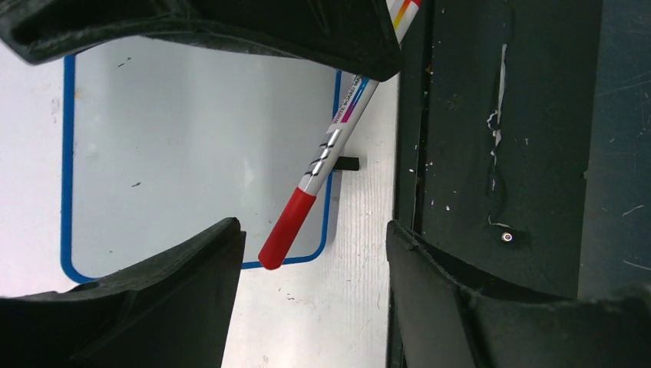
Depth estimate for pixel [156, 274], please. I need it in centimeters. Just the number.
8.3
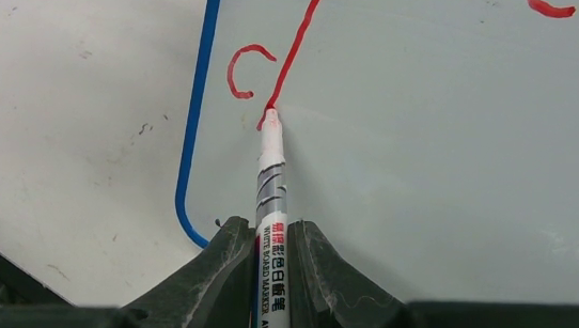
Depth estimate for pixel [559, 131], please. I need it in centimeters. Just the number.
14.1
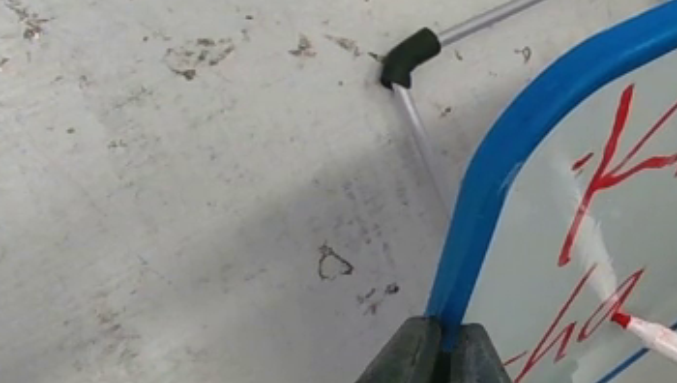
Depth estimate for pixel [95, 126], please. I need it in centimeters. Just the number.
25.4
